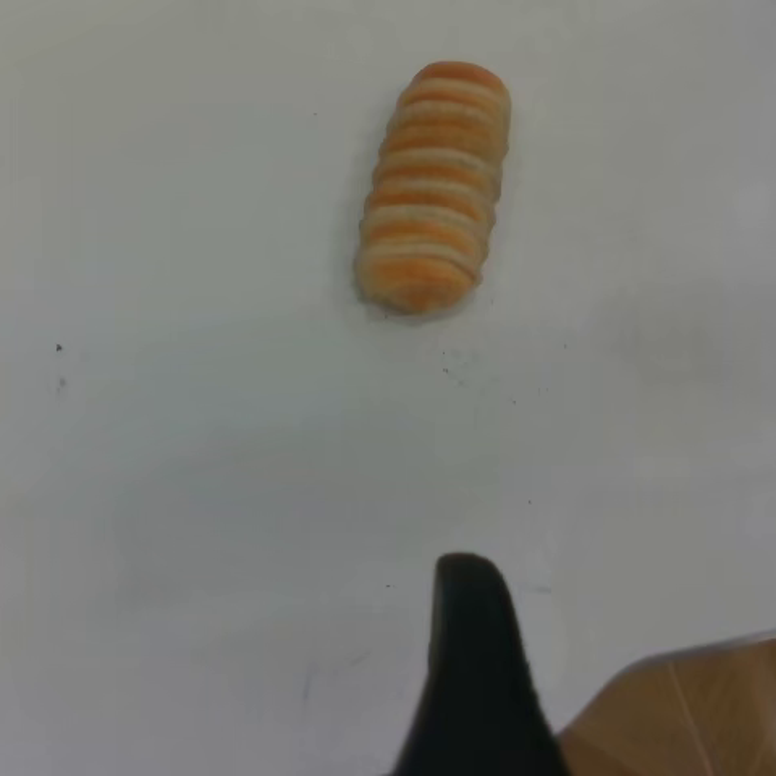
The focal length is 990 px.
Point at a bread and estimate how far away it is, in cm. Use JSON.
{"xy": [434, 186], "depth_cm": 48.0}
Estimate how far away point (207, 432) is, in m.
0.47
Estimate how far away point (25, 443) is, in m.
0.47
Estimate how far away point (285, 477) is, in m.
0.46
